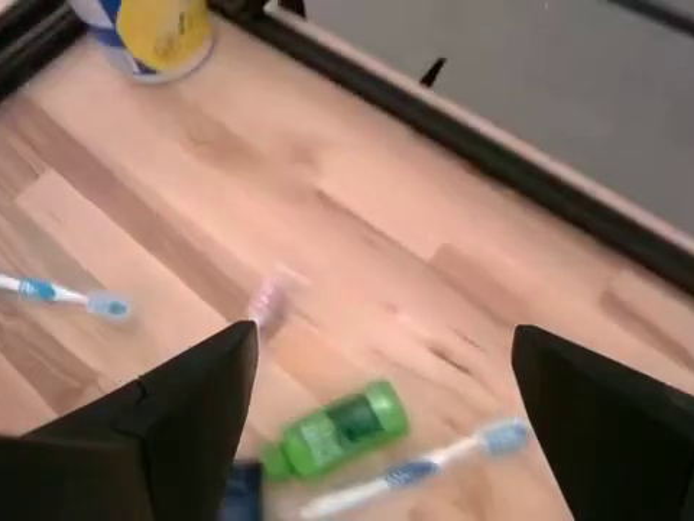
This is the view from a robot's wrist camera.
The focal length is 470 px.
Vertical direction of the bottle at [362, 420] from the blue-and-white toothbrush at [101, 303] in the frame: down
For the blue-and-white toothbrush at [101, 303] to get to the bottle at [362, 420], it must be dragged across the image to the right.
